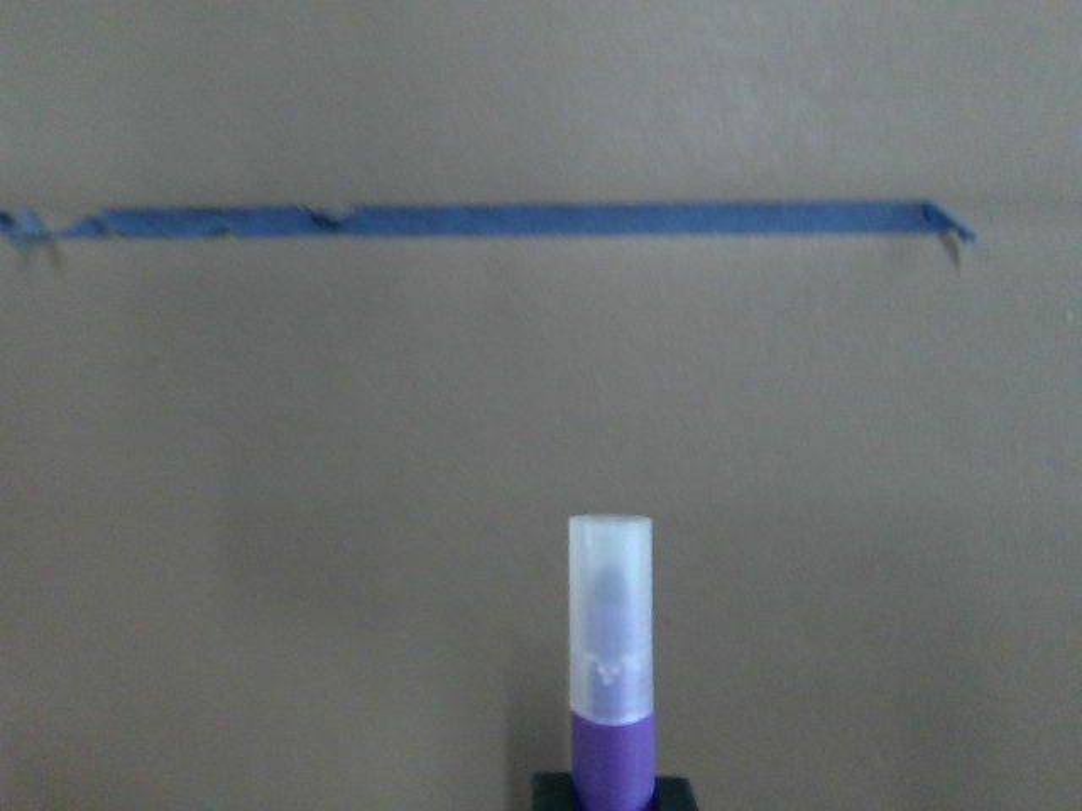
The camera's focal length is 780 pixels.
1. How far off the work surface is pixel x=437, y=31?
Approx. 0.0 cm
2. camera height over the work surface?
Approx. 22.3 cm
